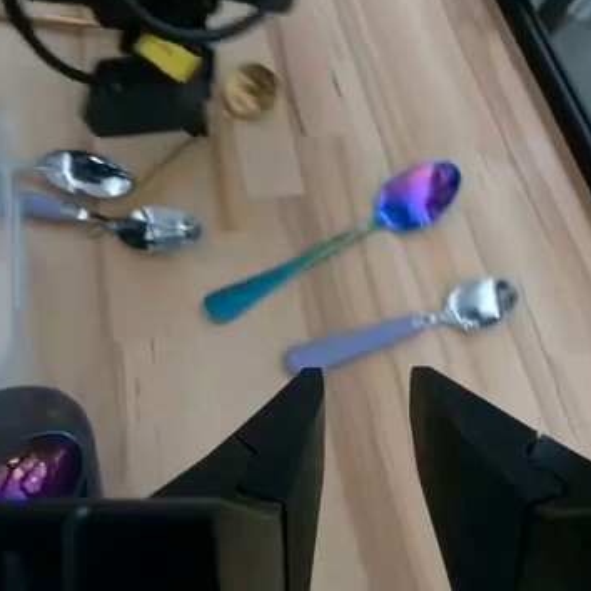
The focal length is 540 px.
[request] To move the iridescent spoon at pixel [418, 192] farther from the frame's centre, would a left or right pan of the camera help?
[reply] left
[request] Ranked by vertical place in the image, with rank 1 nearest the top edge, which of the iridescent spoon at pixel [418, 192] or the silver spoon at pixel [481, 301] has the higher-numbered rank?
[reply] the silver spoon
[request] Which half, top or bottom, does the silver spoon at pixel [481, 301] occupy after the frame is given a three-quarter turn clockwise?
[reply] top
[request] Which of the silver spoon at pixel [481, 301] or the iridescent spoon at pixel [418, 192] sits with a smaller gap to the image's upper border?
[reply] the iridescent spoon
